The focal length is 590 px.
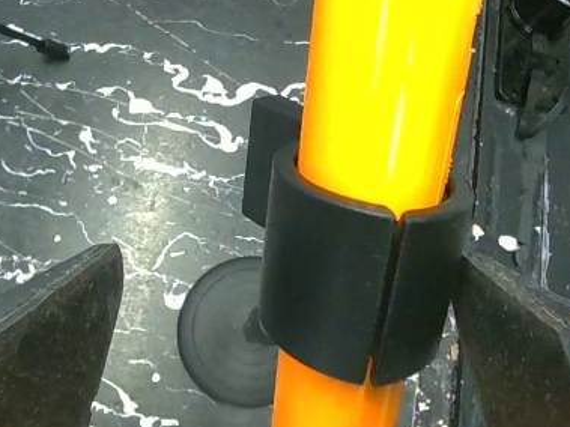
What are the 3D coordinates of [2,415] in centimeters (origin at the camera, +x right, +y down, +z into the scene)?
(-4.4, 3.1, 9.3)

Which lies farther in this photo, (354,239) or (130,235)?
(130,235)

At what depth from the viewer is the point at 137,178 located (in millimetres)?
462

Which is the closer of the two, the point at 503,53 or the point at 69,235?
the point at 69,235

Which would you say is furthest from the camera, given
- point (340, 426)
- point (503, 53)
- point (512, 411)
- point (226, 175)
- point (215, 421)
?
point (503, 53)

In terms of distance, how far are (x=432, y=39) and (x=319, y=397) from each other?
0.264 ft

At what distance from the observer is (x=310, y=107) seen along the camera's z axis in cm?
12.1

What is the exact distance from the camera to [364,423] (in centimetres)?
13.5

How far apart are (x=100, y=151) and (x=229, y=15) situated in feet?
0.53

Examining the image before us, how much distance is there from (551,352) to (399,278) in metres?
0.03

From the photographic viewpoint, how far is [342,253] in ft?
0.37

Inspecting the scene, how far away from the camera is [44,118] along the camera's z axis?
1.514 ft

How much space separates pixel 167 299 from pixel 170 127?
0.14 meters

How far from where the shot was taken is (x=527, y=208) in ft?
1.67

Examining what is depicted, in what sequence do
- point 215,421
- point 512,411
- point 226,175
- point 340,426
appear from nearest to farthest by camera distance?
point 512,411 → point 340,426 → point 215,421 → point 226,175

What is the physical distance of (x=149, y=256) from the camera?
17.73 inches

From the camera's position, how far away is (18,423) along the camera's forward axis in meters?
0.10

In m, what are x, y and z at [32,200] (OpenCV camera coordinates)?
(-0.191, -0.010, 0.446)

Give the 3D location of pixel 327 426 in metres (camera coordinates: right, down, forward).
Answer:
(0.010, 0.048, 0.136)

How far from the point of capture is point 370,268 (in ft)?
0.37

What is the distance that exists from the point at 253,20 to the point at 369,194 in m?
0.43

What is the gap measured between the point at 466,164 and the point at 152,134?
10.66 inches
